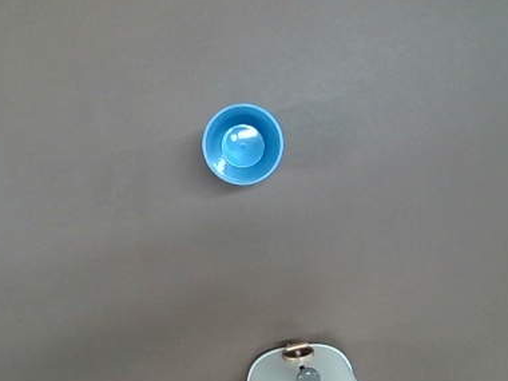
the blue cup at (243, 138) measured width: 8.9 cm.
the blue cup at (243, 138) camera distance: 61.0 cm.
